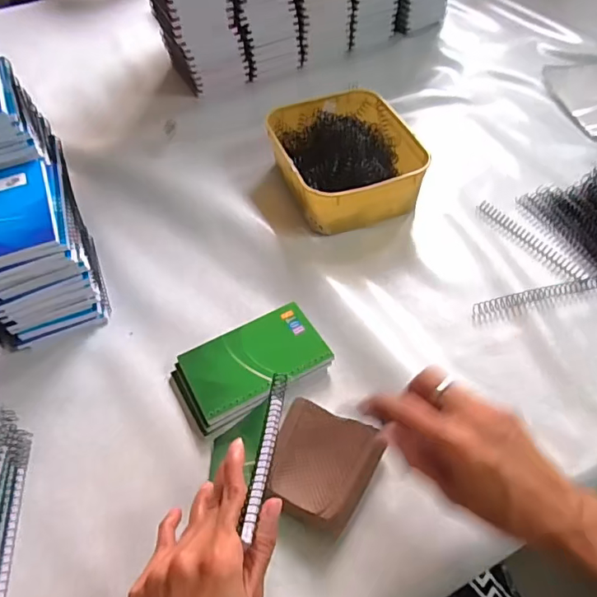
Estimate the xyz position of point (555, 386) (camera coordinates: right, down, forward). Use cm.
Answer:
(24.0, 8.2, 45.8)

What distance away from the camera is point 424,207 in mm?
627

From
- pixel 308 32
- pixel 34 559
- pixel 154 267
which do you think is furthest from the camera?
pixel 308 32

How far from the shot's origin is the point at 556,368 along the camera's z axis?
1.542ft

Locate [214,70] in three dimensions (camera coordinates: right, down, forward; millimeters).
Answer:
(-133, -362, 797)

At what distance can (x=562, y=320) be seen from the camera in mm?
504

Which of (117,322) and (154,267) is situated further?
(154,267)

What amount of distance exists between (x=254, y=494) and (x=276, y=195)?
0.408m

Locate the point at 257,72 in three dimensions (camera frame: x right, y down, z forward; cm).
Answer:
(-6.8, -37.8, 83.6)

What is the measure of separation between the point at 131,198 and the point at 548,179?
0.541 metres

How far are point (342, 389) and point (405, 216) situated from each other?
0.260 metres

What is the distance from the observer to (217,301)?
0.556 meters

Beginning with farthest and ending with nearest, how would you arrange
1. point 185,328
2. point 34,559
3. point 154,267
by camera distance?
point 154,267 → point 185,328 → point 34,559

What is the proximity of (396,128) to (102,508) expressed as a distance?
53.6 cm

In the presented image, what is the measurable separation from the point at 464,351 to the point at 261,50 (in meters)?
0.603

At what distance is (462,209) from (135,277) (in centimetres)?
40.3

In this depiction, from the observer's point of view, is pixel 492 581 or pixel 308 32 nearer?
pixel 492 581

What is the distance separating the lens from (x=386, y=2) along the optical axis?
864 mm

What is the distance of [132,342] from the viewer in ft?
1.703

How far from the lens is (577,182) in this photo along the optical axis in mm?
612

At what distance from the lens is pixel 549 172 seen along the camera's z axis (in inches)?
25.30

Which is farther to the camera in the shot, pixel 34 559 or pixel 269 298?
pixel 269 298

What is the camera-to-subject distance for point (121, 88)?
86.4cm
